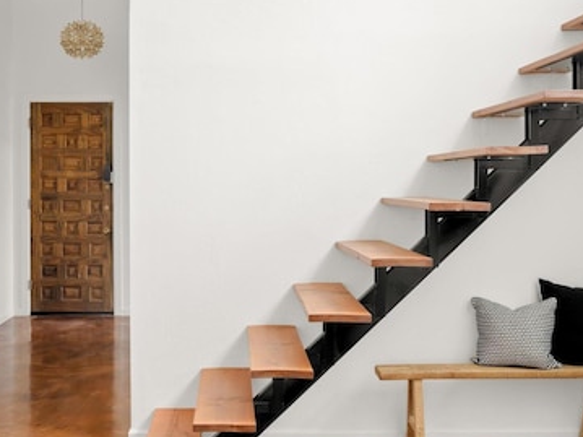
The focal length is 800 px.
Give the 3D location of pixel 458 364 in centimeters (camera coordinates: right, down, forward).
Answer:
(84, 74, 414)

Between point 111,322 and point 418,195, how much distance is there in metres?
4.47

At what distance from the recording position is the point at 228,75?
13.9 feet

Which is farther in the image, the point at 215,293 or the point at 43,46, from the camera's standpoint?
the point at 43,46

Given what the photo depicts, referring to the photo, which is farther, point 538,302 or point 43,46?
point 43,46

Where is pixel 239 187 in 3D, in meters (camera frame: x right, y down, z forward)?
(-0.28, -0.17, 4.27)

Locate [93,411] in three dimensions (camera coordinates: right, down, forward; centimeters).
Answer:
(-121, 117, 483)

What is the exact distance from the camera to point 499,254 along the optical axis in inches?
171

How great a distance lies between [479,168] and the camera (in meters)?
3.90

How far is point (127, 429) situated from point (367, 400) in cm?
136

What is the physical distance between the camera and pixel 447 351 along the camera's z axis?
14.2 ft

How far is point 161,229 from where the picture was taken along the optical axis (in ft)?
13.9

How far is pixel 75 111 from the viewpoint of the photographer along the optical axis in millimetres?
8167

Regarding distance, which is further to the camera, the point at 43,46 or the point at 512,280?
the point at 43,46

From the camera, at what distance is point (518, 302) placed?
4358 millimetres

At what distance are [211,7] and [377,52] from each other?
36.5 inches

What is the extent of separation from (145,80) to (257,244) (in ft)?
3.50

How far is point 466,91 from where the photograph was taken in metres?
4.34

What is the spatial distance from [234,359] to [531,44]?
7.65 feet

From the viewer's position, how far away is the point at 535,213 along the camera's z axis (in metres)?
4.35

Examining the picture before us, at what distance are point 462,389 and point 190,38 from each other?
2374 millimetres
